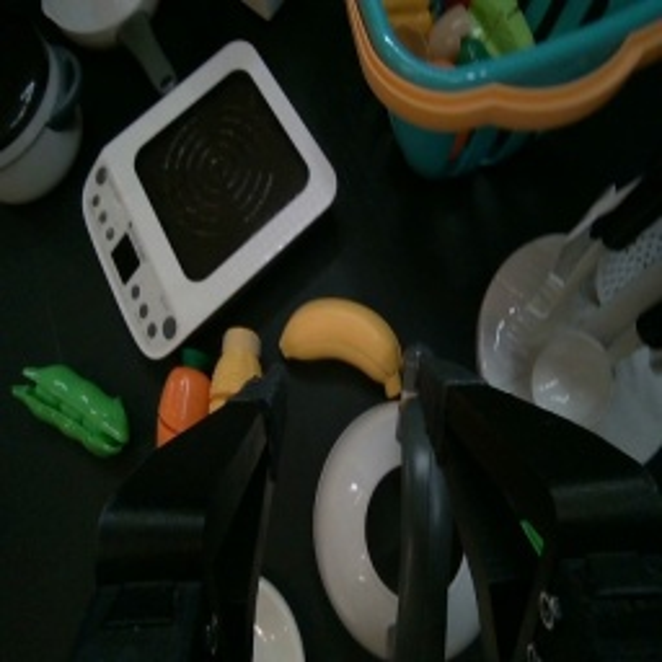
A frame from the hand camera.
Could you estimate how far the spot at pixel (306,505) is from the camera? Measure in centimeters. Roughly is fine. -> 28 centimetres
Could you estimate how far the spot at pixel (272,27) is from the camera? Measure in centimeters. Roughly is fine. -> 39 centimetres
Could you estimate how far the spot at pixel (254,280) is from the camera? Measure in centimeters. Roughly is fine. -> 30 centimetres
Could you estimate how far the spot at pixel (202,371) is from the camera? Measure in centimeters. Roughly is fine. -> 30 centimetres
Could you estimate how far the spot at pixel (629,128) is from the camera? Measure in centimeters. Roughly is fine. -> 33 centimetres
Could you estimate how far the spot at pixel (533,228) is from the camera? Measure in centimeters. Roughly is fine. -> 32 centimetres
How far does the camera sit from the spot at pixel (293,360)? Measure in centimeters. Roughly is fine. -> 31 centimetres
